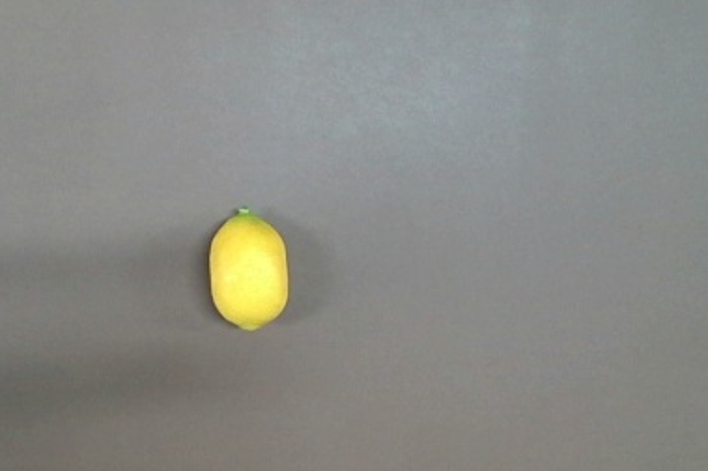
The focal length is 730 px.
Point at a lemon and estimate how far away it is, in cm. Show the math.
Location: (251, 283)
Opposite edges: (248, 210), (248, 329)
Size in pixels = 329 - 210 = 119 px
Physical size ≈ 9.1 cm
Depth = focal length · physical size / size in pixels = 730 · 9.1 / 119 = 55.8 cm
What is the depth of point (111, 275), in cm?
59.4
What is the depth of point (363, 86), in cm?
56.4
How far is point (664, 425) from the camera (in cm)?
60.5
